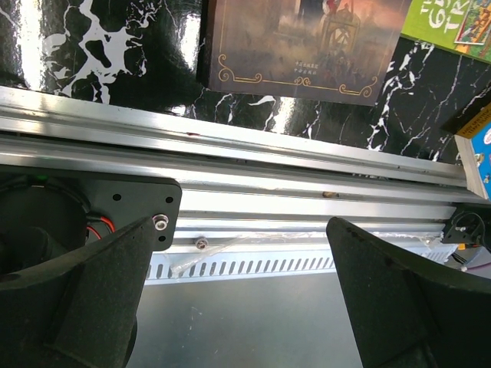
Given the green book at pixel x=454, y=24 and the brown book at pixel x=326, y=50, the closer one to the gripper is the brown book.
